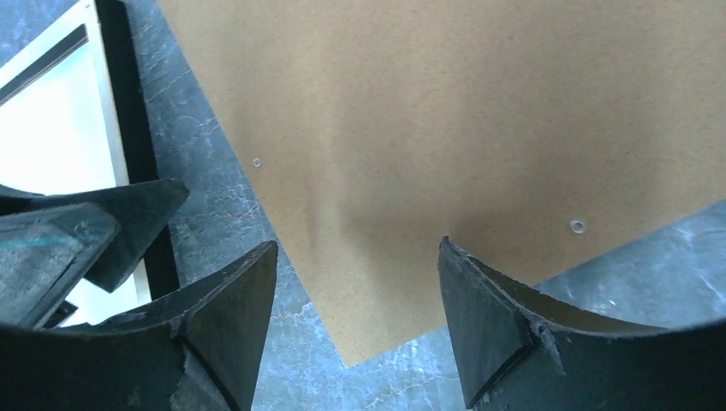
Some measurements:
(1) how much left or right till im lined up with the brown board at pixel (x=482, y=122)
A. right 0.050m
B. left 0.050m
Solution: A
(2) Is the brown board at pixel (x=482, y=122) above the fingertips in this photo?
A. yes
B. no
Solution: A
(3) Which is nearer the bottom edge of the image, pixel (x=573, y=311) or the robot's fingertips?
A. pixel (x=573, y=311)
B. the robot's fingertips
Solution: A
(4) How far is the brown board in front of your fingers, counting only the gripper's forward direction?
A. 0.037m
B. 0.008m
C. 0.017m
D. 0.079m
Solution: A
